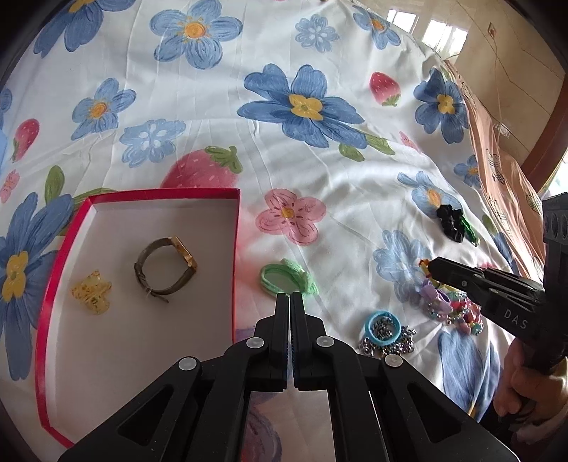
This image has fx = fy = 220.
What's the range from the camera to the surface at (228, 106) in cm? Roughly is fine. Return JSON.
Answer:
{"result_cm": 38}
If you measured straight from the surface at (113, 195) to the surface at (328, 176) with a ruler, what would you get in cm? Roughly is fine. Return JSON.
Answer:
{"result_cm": 31}
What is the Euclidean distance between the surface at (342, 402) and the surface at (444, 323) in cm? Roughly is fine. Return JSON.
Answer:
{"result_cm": 26}
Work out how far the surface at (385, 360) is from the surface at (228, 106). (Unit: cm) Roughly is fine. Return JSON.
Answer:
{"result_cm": 47}
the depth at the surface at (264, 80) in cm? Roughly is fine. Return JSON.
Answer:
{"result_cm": 40}
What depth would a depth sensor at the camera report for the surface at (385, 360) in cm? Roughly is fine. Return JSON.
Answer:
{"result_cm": 6}
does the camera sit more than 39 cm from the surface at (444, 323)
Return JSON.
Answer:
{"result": false}
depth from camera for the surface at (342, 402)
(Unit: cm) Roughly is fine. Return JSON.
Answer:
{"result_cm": 5}
